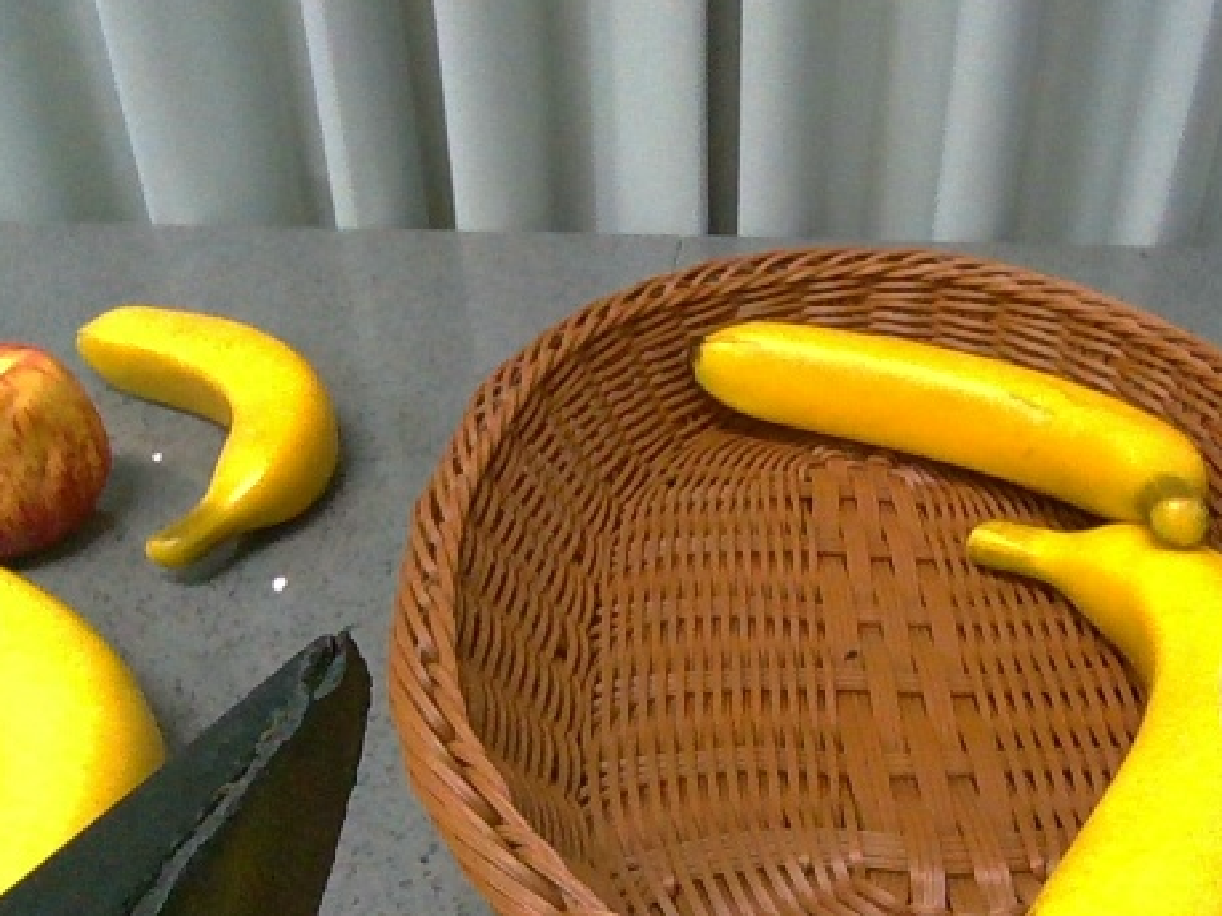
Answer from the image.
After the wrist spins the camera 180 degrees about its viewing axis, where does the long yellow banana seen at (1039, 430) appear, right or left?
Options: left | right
left
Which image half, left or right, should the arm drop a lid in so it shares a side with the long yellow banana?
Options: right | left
right
